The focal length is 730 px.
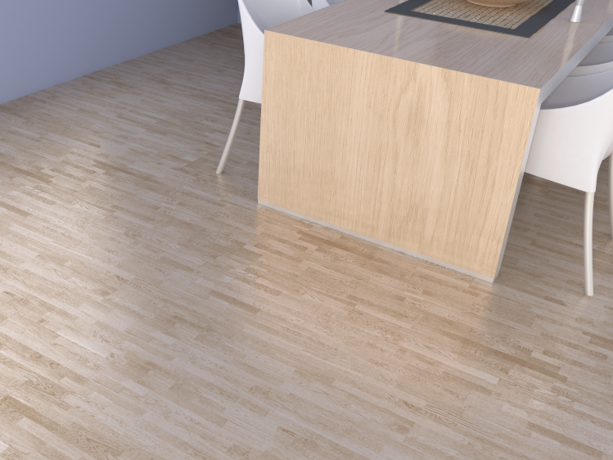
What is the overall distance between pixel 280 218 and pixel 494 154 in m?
0.90

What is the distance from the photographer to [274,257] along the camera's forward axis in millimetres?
2667

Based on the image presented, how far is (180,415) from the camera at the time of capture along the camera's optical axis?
194cm

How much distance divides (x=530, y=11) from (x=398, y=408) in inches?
76.3

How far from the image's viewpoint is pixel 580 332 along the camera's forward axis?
2405 millimetres

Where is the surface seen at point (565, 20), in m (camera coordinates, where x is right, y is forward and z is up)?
(1.06, 3.06, 0.86)

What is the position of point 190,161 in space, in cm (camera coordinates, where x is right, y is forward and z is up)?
(-54, 333, 32)

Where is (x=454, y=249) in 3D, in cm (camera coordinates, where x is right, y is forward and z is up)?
(53, 264, -7)

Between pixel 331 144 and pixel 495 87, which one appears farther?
pixel 331 144

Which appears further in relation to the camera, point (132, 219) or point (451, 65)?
point (132, 219)

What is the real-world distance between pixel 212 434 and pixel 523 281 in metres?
1.32

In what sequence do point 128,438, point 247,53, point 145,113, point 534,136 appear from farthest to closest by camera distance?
1. point 145,113
2. point 247,53
3. point 534,136
4. point 128,438

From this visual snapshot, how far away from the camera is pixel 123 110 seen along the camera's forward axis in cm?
383

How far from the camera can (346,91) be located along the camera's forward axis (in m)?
2.60

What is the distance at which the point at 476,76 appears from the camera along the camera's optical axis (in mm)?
2345

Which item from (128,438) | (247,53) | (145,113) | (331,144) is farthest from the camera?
(145,113)

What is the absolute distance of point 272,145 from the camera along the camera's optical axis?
113 inches

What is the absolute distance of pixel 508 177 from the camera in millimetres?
2430

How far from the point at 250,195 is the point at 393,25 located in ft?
2.93

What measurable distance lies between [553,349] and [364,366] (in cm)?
62

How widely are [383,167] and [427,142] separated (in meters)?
0.20

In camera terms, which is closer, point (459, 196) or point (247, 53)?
point (459, 196)

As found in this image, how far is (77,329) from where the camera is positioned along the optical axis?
2.22 meters
